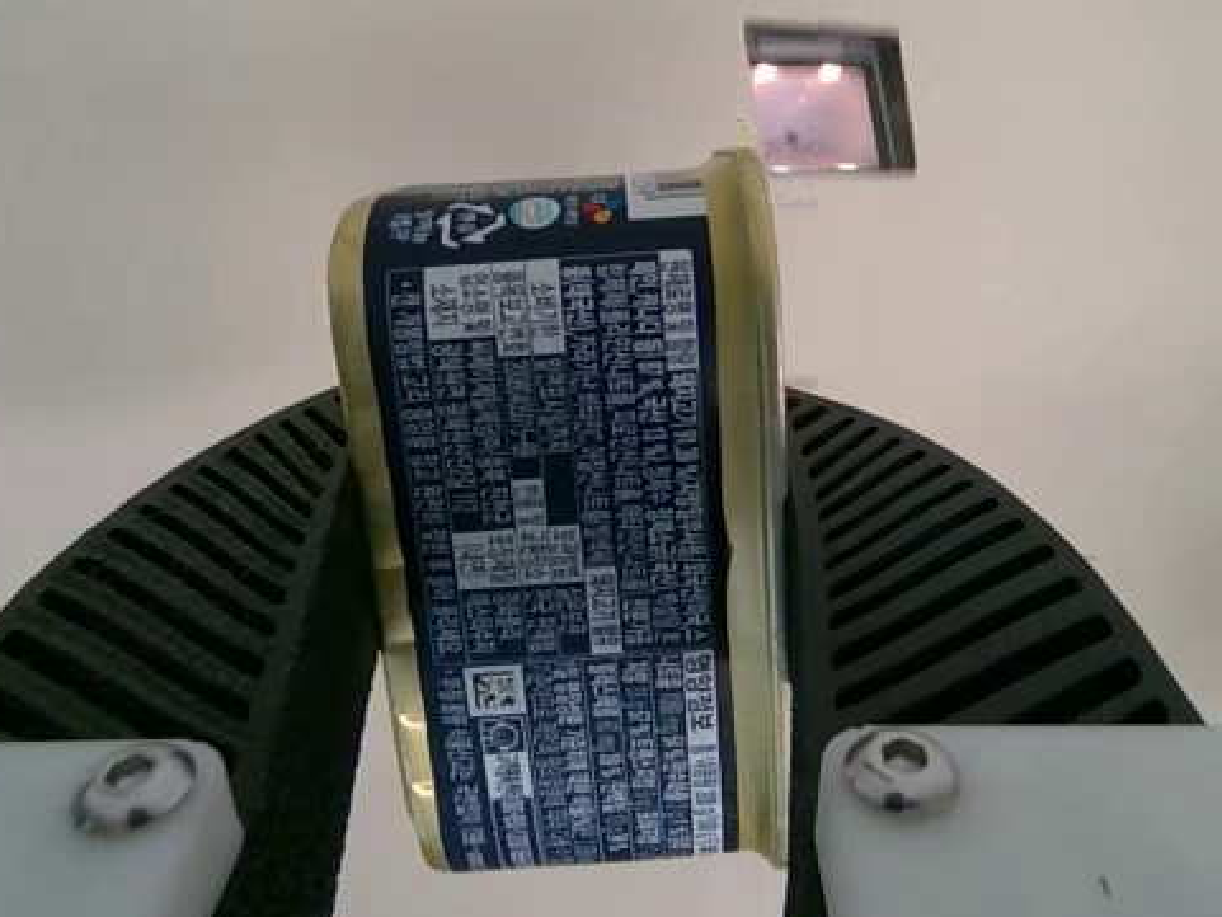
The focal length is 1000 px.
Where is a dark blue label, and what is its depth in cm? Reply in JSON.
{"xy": [583, 486], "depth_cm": 11.2}
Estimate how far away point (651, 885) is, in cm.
28.4
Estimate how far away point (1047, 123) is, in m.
0.374
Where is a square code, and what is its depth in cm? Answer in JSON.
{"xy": [494, 692], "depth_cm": 11.8}
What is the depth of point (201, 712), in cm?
8.0
